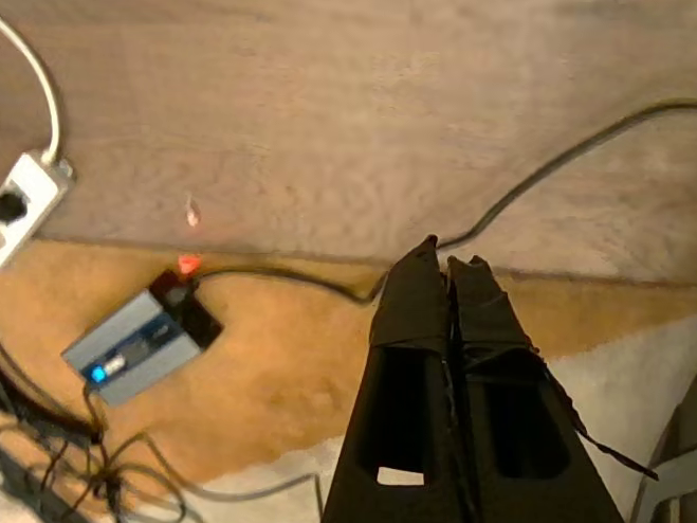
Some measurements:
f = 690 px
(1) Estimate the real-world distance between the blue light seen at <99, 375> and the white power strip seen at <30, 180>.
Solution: 26.6 cm
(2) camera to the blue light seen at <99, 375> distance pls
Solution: 92.8 cm
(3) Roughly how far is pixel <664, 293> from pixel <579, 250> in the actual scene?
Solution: 9.1 cm
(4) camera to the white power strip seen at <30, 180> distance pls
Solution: 85.9 cm
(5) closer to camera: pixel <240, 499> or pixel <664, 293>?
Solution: pixel <664, 293>
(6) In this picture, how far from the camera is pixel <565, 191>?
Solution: 64.2 cm
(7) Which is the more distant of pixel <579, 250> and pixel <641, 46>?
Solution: pixel <579, 250>
